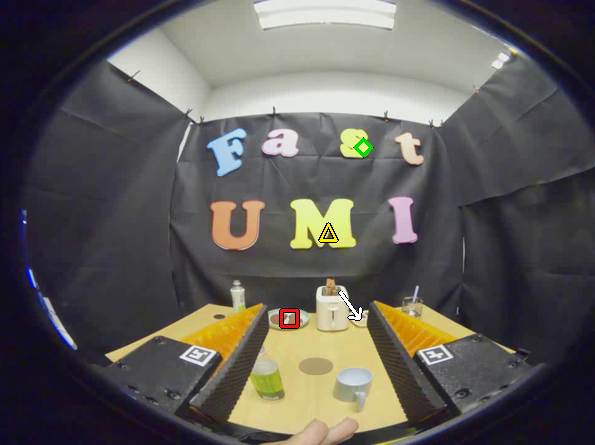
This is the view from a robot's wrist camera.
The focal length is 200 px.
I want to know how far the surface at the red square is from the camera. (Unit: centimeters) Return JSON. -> {"value_cm": 77.8}
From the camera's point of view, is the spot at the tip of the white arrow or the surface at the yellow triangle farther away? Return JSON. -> {"value": "surface at the yellow triangle"}
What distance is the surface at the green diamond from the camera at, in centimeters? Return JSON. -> {"value_cm": 112.1}
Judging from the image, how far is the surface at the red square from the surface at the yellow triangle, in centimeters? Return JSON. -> {"value_cm": 53.8}
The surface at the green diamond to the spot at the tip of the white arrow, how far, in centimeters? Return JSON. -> {"value_cm": 110.3}
